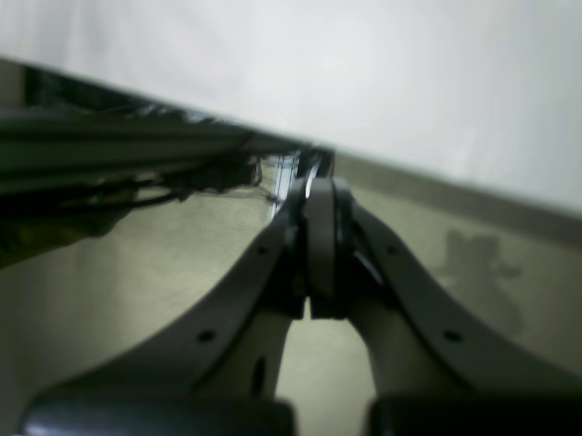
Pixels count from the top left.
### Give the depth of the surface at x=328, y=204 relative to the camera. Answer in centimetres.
9.8

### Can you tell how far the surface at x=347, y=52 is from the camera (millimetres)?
215

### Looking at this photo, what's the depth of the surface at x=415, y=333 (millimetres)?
59

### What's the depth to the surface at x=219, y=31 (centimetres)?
23.3

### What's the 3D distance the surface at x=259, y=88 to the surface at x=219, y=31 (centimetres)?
4.5

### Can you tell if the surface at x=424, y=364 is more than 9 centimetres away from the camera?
No.

